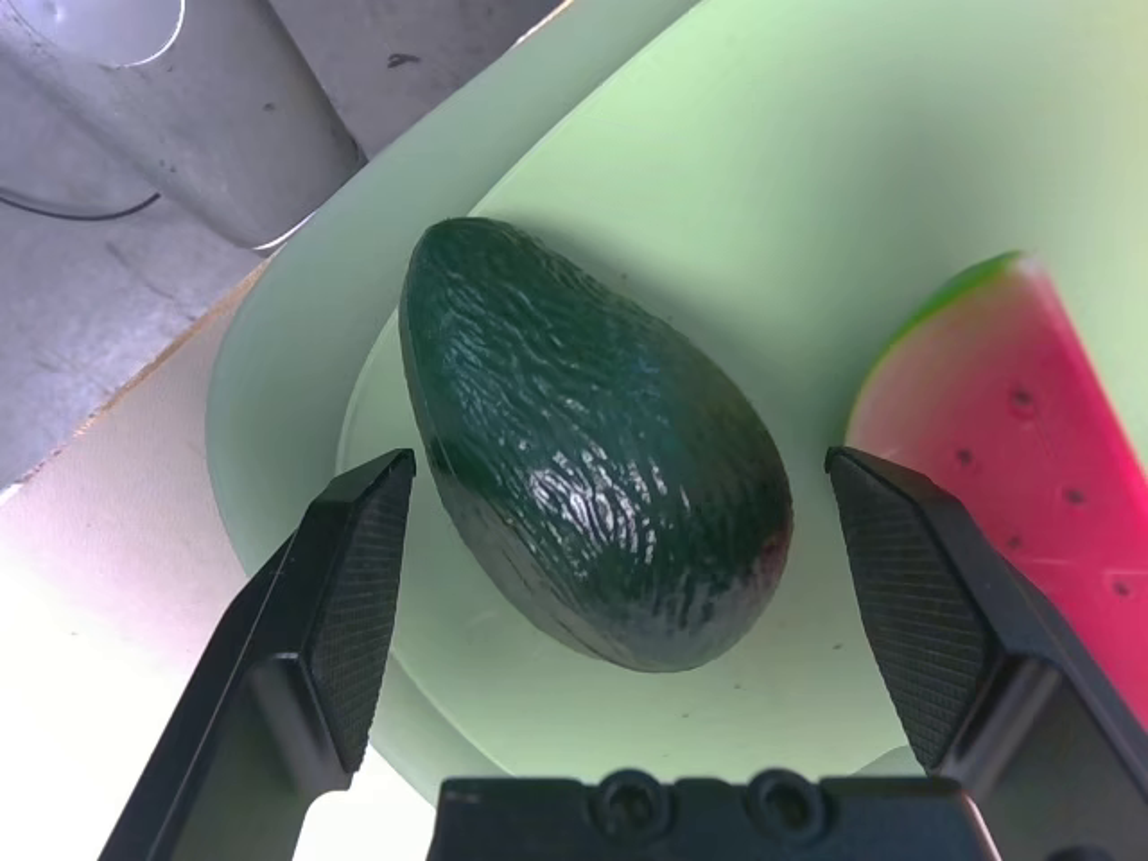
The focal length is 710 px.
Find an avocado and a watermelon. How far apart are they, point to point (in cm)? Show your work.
Avocado: at (612, 483), depth: about 10.9 cm
Watermelon: at (982, 399), depth: about 11.6 cm
Difference in the image plane: about 6.3 cm
Depth difference = 11.6 - 10.9 = 0.7 cm
Straight-line distance = sqrt(difference in the image plane^2 + depth difference^2) = sqrt(6.3^2 + 0.7^2) = 6.3 cm
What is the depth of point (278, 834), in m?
0.08
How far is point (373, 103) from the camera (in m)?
0.85
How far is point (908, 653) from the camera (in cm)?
9.6
